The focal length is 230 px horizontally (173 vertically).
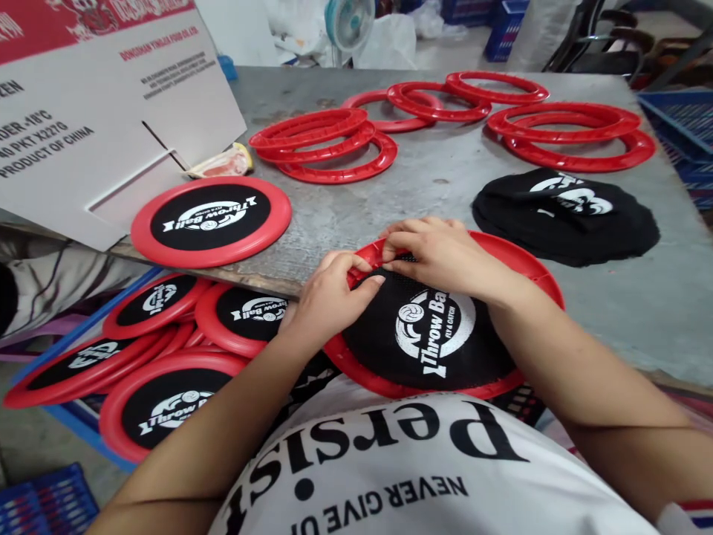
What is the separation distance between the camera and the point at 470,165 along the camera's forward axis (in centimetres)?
54.8

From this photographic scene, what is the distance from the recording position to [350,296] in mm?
240

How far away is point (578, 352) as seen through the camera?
0.206m

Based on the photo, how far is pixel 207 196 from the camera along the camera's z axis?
46.3cm

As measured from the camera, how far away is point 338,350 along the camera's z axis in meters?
0.308

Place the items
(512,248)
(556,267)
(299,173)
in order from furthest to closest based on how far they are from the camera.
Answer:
1. (299,173)
2. (556,267)
3. (512,248)

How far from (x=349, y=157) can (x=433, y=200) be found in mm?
258

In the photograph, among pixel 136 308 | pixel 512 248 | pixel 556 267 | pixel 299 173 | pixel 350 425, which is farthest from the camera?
pixel 136 308

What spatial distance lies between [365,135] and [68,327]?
1.107m

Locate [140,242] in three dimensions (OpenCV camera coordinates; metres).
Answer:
(-0.397, -0.061, 0.405)

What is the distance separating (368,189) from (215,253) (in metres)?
0.348

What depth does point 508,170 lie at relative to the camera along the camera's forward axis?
53.7 centimetres

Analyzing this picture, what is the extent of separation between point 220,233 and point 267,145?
0.306 m

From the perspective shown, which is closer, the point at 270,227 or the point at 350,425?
the point at 350,425

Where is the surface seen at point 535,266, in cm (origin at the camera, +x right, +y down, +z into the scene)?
(20.9, -0.2, 28.8)

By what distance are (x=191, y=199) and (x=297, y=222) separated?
9.18 inches

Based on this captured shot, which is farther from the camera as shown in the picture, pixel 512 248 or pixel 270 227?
pixel 270 227

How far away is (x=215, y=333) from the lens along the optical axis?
476mm

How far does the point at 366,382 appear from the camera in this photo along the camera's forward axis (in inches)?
12.46

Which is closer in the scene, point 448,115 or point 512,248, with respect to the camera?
point 512,248

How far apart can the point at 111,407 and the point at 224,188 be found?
62.0 centimetres

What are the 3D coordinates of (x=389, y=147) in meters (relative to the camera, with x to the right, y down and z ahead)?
(0.074, -0.377, 0.561)

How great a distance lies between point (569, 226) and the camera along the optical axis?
0.397 meters
